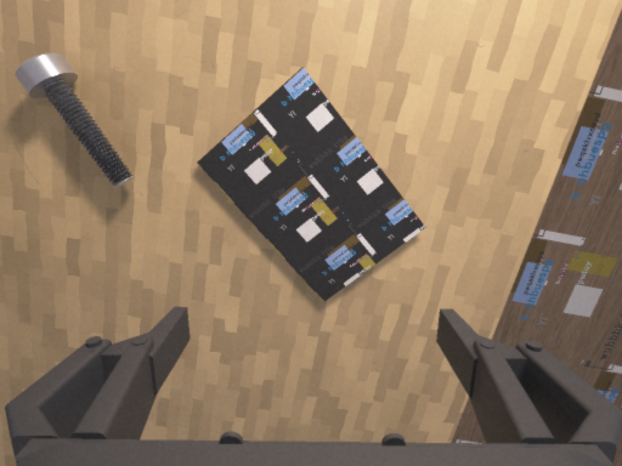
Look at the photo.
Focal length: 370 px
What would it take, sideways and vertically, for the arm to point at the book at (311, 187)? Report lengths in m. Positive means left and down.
0.002, -0.028
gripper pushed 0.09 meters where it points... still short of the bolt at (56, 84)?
Yep.
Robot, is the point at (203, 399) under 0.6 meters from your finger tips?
Yep.
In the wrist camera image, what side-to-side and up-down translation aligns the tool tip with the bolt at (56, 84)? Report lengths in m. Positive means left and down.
0.199, -0.110
